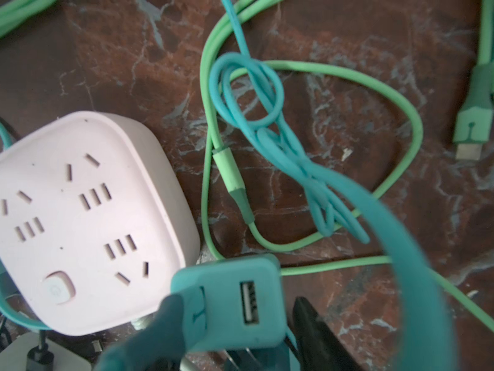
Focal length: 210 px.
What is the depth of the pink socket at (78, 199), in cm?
9.6
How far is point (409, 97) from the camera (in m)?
0.102
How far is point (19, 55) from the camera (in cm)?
12.1
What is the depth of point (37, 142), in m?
0.096
